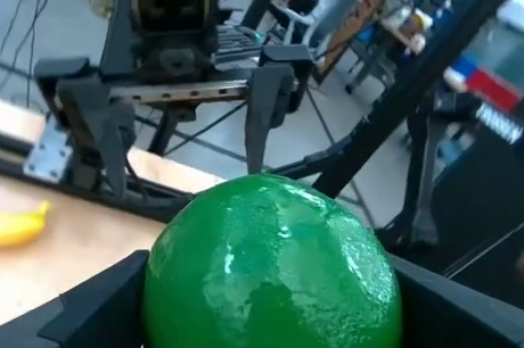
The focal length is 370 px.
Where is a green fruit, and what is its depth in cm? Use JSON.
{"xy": [273, 311], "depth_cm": 7.2}
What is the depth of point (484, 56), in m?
4.48
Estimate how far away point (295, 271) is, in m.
0.07
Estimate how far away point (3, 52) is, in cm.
212.4
